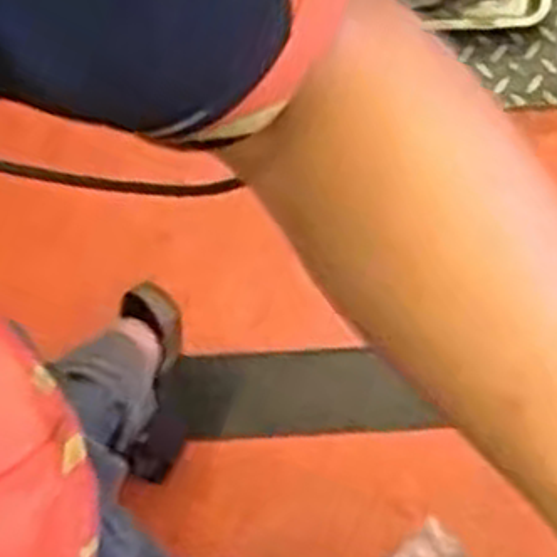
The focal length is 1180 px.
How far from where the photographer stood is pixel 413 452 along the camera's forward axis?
4.522 ft

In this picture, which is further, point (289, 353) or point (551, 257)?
point (289, 353)

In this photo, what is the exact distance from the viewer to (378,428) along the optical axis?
1.433m

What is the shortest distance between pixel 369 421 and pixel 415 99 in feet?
3.736

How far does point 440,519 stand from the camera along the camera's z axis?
1.384 metres

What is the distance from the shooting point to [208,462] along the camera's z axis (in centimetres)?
143.3

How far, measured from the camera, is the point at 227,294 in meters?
1.505

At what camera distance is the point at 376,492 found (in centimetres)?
137.0

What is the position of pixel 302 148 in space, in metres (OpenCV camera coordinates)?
(0.007, -0.036, 0.330)

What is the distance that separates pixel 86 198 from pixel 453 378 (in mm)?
1236

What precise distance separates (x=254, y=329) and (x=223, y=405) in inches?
4.03

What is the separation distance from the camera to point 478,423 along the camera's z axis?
0.338 m

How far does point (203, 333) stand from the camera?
150.2 cm

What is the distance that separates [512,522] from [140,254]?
57.0cm

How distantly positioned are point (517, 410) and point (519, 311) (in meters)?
0.028

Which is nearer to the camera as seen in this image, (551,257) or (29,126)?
(551,257)

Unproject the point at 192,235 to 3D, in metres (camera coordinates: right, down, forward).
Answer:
(-0.107, -0.055, 1.520)

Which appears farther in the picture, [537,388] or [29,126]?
[29,126]

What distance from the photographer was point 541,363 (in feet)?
1.052

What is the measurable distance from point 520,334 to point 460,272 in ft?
0.078

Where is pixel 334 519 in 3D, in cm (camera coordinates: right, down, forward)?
(6.5, 27.4, 136.7)
